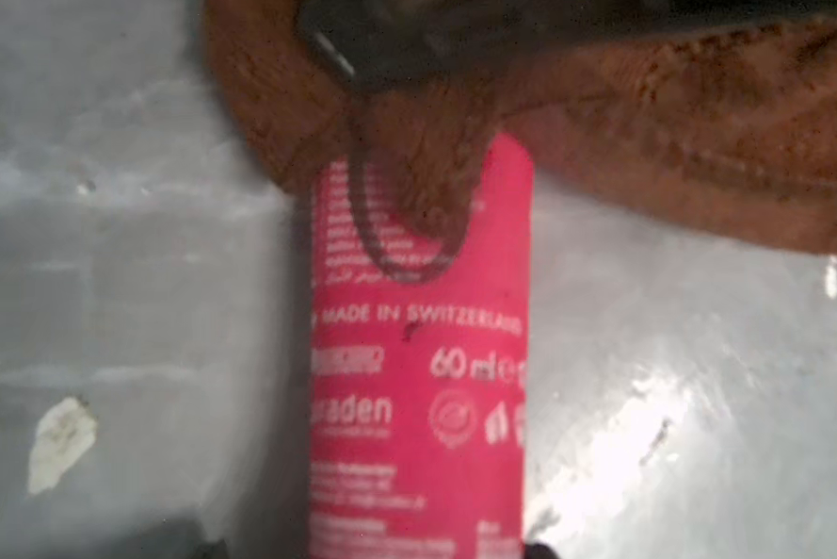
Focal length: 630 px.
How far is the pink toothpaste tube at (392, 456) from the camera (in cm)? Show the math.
Actual size ≈ 3.1 cm
Opposite edges: (310, 455), (524, 458)
Size in the image = √((524 - 310)² + (458 - 455)²) = 214 px
Distance from the camera = focal length · actual size / size in the image = 630 · 3.1 / 214 = 9.1 cm
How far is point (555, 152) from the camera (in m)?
0.112
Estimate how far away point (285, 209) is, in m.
0.110
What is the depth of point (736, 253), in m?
0.125
